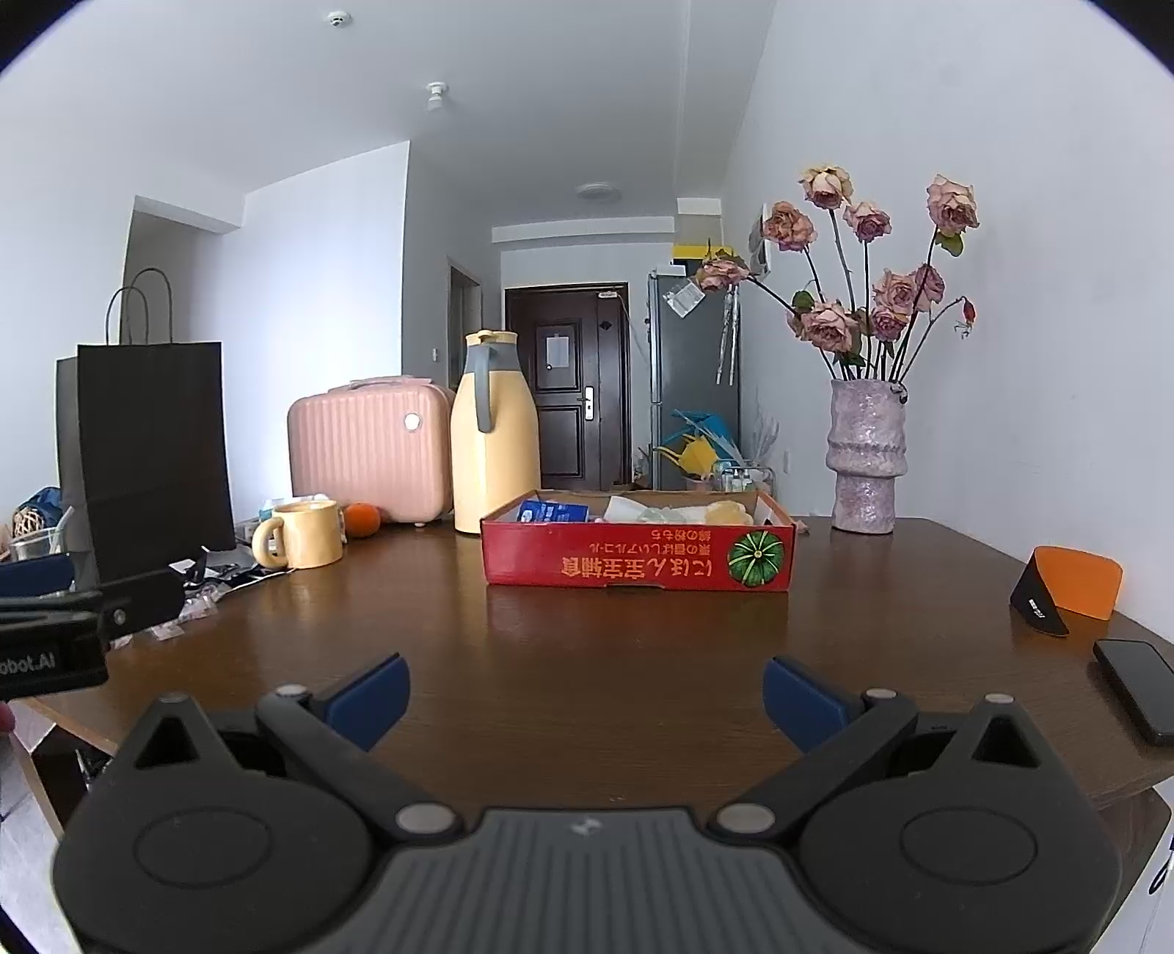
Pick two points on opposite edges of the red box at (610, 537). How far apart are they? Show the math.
Real size ≈ 31.7 cm
Edges: (481, 533), (794, 543)
Size in the image = sqrt((794 - 481)^2 + (543 - 533)^2) = 313 px
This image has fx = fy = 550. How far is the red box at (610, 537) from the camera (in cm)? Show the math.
Distance = focal length * real size / size in the image = 550 * 31.7 / 313 = 55.7 cm
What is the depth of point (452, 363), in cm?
386.6
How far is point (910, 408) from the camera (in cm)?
96.4
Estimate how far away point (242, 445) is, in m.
3.072
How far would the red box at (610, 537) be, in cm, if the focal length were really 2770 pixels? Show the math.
Distance = focal length * real size / size in the image = 2770 * 31.7 / 313 = 280.5 cm
